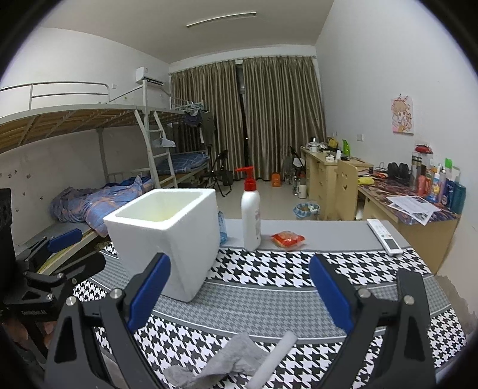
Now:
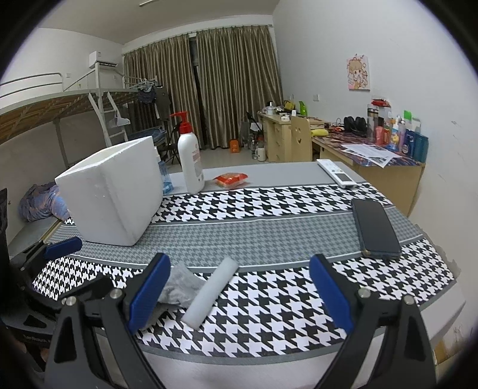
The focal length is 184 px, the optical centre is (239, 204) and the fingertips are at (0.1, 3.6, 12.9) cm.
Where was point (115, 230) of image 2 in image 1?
[172, 286]
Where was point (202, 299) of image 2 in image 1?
[265, 370]
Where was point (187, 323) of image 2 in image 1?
[250, 388]
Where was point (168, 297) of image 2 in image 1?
[234, 367]
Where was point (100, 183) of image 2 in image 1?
[164, 246]
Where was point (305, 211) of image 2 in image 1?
[356, 283]
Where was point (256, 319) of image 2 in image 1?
[308, 385]
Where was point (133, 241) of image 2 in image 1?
[190, 297]
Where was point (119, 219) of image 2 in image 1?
[179, 280]
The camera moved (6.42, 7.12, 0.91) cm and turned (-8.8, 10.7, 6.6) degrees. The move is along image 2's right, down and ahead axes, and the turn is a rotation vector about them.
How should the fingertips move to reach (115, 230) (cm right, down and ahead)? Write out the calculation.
In image 1: (172, 286)
Lens distortion: too large to triangulate
Depth by eye ≈ 26.7 cm
Right of the camera ≈ -21.7 cm
Down from the camera ≈ 4.6 cm
From the fingertips = (right, down, depth) - fingertips = (-21.7, 4.6, 26.7) - (0.1, 3.6, 12.9) = (-21.8, 1.0, 13.8) cm
Between the fingers? no
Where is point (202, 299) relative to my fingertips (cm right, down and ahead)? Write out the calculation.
In image 1: (265, 370)
Lens distortion: too large to triangulate
Depth by eye ≈ 18.5 cm
Right of the camera ≈ -4.2 cm
Down from the camera ≈ 10.8 cm
From the fingertips = (right, down, depth) - fingertips = (-4.2, 10.8, 18.5) - (0.1, 3.6, 12.9) = (-4.3, 7.2, 5.6) cm
Between the fingers? no
